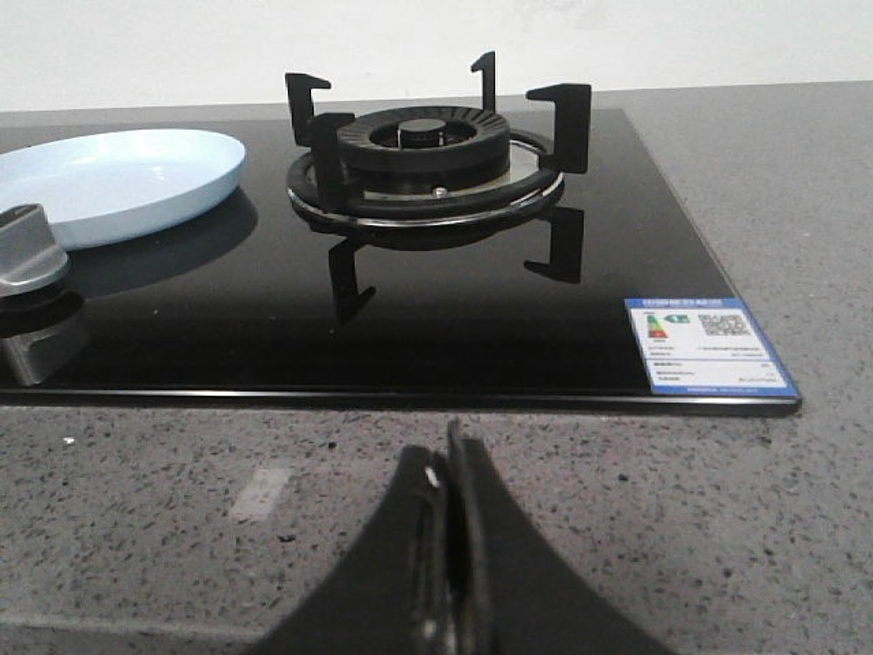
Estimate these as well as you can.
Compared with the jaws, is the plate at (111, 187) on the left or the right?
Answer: Left.
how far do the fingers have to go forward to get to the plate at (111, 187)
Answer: 340 millimetres.
